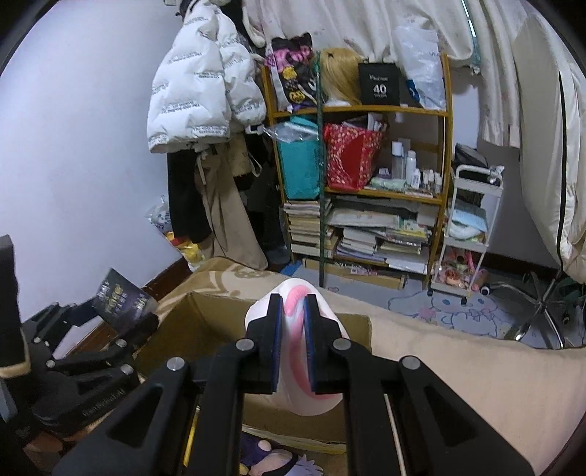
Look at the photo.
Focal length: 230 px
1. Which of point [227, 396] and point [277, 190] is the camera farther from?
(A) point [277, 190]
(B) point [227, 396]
(A) point [277, 190]
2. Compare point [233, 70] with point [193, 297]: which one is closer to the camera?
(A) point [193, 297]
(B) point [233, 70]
(A) point [193, 297]
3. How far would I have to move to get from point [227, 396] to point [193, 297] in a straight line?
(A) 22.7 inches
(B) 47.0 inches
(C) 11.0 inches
(C) 11.0 inches
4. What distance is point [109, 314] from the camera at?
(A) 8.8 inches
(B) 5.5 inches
(B) 5.5 inches
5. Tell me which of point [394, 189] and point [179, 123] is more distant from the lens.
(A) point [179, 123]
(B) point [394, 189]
(B) point [394, 189]
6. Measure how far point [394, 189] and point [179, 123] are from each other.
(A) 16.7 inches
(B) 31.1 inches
(B) 31.1 inches
